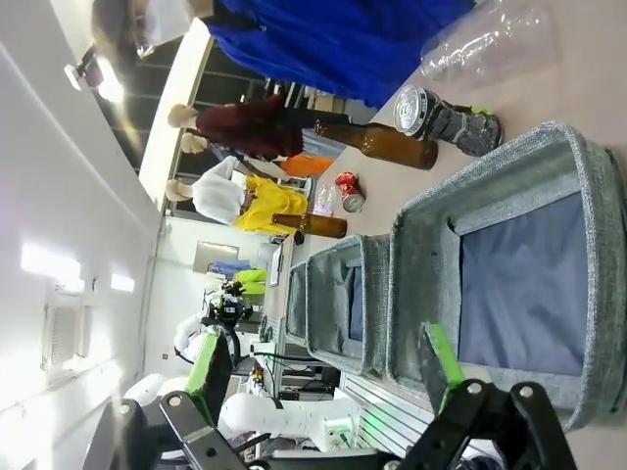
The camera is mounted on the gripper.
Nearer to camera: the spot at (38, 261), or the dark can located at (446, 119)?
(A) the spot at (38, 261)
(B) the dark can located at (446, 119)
(B)
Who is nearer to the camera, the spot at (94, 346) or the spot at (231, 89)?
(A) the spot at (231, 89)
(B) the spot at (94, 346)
(B)
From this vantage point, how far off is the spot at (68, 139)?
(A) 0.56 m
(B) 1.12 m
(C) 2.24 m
(C)
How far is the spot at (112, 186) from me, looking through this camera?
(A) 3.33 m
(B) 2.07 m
(A)
